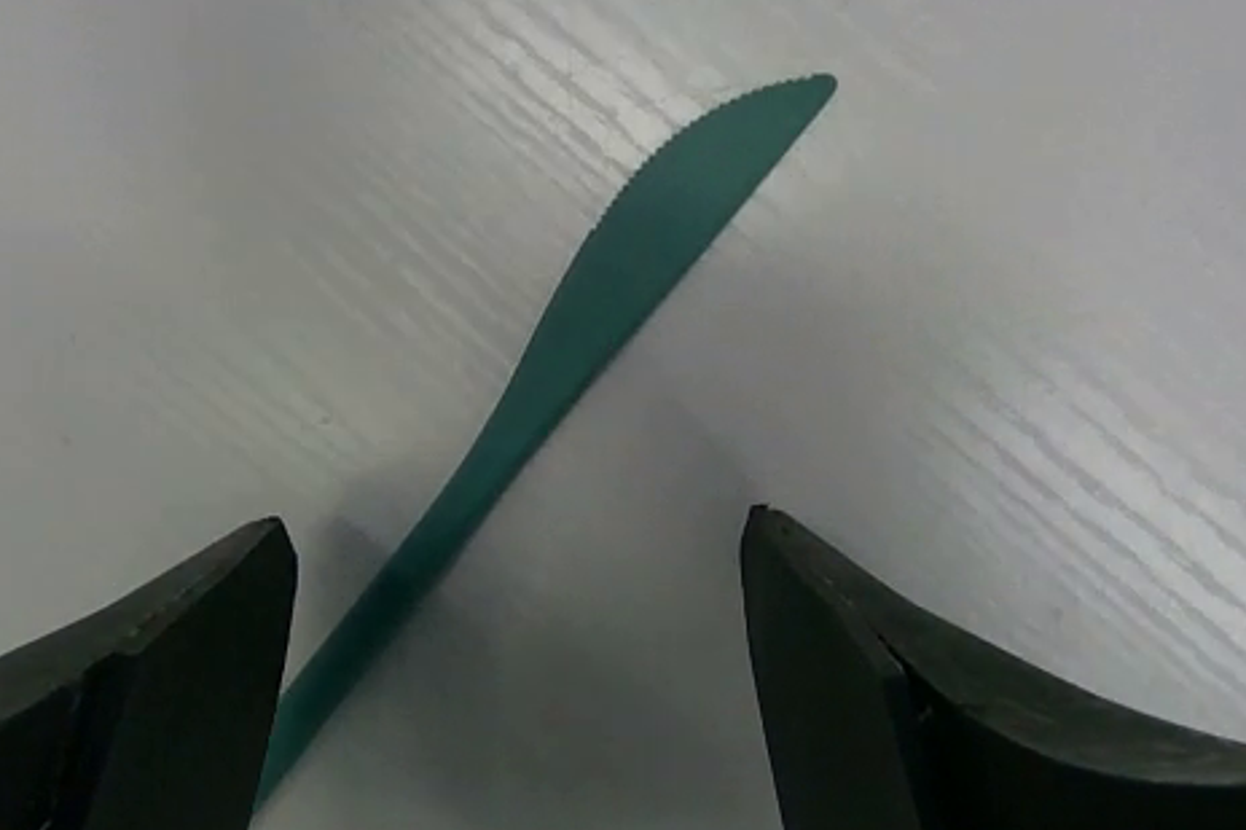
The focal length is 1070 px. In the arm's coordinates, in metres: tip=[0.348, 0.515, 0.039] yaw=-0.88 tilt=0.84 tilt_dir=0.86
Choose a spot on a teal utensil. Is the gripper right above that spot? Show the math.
Teal utensil: pixel (699, 178)
Going straight down, the gripper lands at: (526, 528)
Error right in the image ≈ 0.025 m
Error up in the image ≈ 0.049 m
Image right, in the arm's axes = (cos(yaw), sin(yaw)) = (cos(-0.88), sin(-0.88)) = (0.637, -0.771)
Image up, in the arm's axes = (-sin(yaw), cos(yaw)) = (0.771, 0.637)
Move = error right × image right + error up × image up = 0.025 × (0.637, -0.771) + 0.049 × (0.771, 0.637) = (0.054, 0.012) m
Goal = tip + move = (0.348, 0.515) + (0.054, 0.012) = (0.402, 0.527) m
Length of the move = √(0.054² + 0.012²) = 0.055 m
Lined up (within 0.02 m)? 0.055 ≥ 0.02, so no
